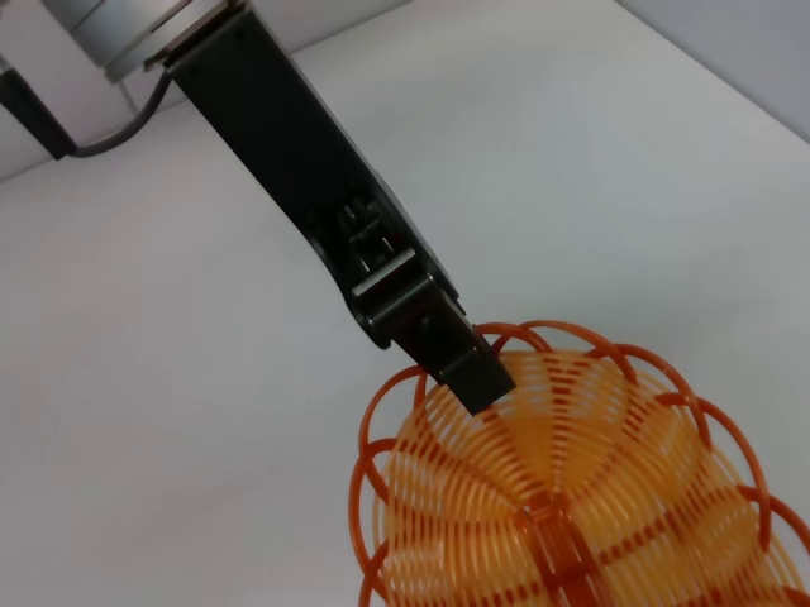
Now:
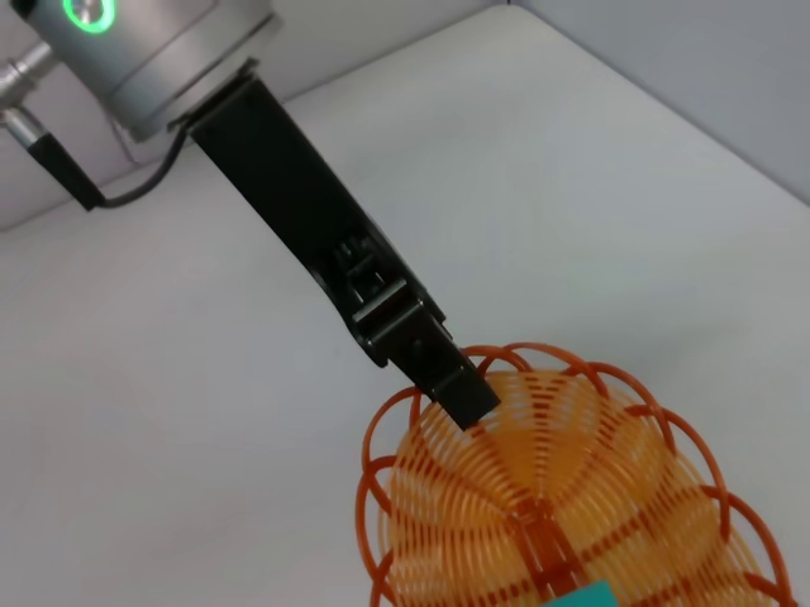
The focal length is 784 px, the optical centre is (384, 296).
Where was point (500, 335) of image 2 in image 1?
[512, 309]
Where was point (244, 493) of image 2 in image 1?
[237, 466]
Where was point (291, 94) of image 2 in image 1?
[302, 44]
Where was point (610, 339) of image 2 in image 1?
[630, 317]
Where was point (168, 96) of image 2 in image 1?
[144, 29]
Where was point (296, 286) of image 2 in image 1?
[299, 249]
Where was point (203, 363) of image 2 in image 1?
[198, 327]
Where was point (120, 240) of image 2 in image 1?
[117, 194]
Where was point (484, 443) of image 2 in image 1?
[496, 429]
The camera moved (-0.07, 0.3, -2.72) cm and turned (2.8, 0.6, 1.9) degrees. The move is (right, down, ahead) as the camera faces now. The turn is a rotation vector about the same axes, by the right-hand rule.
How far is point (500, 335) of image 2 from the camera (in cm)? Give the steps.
Same point in image 1: (512, 309)
Lens distortion: small
With the camera's turn undone = (512, 309) rotated by (-2.8, -0.6, -1.9) degrees = (505, 343)
Shift in y = 343 − 335 = 8 px, too small to triangulate
Depth by eye ≈ 48.5 cm
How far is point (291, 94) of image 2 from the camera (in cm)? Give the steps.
Same point in image 1: (302, 44)
Lens distortion: small
With the camera's turn undone = (302, 44) rotated by (-2.8, -0.6, -1.9) degrees = (287, 88)
Shift in y = 88 − 94 = -6 px, too small to triangulate
Depth by eye ≈ 72.7 cm
